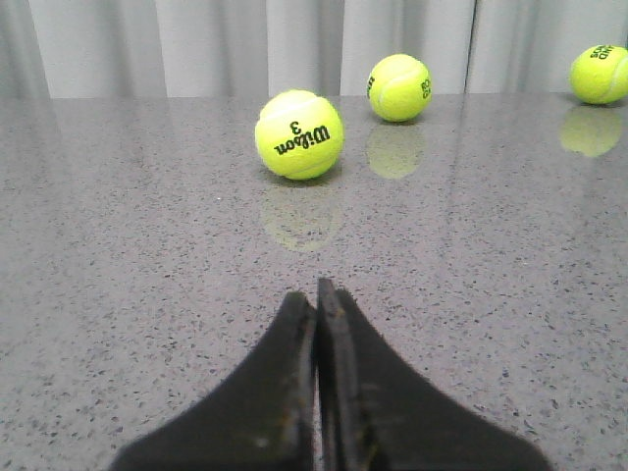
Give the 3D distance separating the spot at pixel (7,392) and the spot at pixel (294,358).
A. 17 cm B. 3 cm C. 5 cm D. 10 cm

A

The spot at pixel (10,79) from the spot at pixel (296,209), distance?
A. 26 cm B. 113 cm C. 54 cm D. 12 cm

C

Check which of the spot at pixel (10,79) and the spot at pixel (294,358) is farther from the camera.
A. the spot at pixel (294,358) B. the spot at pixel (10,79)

B

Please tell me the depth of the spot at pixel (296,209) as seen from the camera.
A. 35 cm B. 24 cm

A

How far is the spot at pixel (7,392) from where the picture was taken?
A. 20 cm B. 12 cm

A

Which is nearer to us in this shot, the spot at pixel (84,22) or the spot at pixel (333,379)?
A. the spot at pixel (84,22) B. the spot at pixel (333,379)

B

